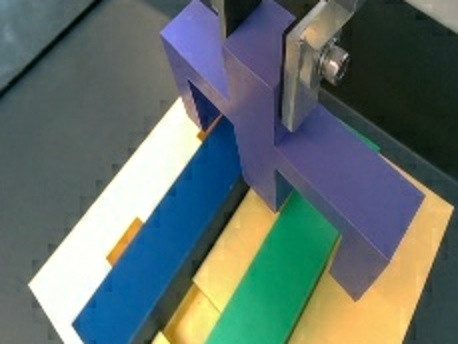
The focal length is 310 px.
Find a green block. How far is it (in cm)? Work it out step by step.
Location: (249, 341)
Edge pixels: (232, 296), (290, 331)
Size in the image = √((290 - 232)² + (331 - 296)²) = 68 px
Actual size ≈ 3.8 cm
Distance = focal length · actual size / size in the image = 310 · 3.8 / 68 = 17.3 cm
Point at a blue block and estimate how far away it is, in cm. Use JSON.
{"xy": [141, 293], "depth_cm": 20.0}
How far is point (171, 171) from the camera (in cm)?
26.4
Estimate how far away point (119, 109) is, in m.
0.364
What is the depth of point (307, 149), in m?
0.157
